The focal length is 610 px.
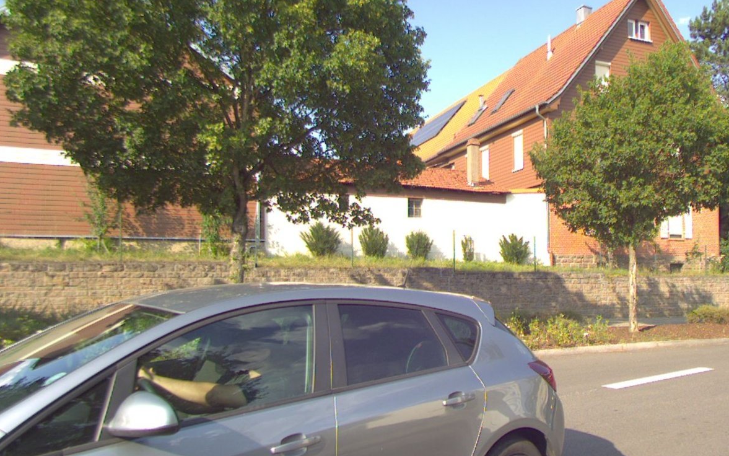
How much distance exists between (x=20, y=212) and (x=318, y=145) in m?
12.2

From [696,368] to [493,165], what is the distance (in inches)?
823

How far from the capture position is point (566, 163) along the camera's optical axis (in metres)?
16.3

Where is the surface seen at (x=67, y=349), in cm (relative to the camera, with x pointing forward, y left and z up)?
(306, 139, -56)

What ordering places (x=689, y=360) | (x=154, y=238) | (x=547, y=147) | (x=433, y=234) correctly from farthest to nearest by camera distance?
(x=433, y=234), (x=154, y=238), (x=547, y=147), (x=689, y=360)

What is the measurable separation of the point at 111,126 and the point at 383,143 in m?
4.71

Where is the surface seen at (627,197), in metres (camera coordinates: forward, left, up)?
(14.23, -6.30, 0.73)

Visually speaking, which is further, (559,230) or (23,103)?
(559,230)

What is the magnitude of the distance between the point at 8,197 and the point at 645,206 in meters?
18.4

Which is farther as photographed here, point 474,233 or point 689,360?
point 474,233

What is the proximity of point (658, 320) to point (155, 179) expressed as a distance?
15727mm

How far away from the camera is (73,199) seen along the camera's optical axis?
20418 mm

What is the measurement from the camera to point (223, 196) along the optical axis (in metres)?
11.1

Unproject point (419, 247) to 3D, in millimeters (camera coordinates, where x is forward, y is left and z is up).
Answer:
(23131, -2131, -719)

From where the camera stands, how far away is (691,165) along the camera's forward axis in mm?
14027

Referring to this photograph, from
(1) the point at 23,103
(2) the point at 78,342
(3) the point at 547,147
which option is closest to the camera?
(2) the point at 78,342

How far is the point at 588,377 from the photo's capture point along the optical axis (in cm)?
895

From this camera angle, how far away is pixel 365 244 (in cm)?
2249

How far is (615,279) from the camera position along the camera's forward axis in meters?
22.4

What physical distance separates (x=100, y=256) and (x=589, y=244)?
18.7 m

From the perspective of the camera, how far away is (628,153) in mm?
13787

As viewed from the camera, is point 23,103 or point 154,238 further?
point 154,238

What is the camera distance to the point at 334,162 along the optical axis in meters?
12.2
